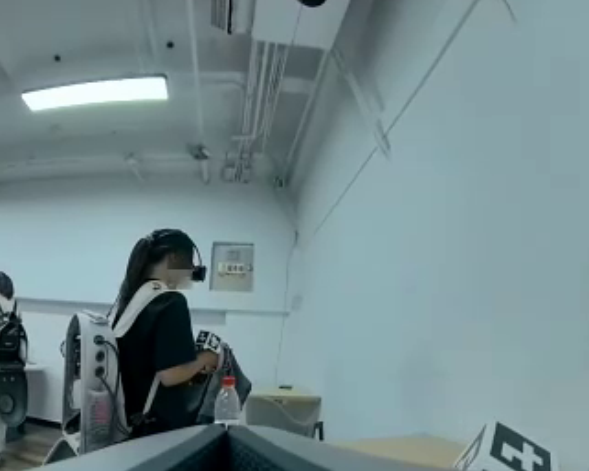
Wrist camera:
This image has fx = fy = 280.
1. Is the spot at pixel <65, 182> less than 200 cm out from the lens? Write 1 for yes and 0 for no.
0
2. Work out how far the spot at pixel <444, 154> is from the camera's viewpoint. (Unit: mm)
1084 mm
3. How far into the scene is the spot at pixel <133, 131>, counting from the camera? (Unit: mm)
2677 mm
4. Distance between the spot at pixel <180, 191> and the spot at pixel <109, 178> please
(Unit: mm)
924 mm
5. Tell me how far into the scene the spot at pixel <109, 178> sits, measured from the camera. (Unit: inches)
113.6 in
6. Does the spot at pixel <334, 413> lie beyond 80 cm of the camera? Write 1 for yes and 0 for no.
1
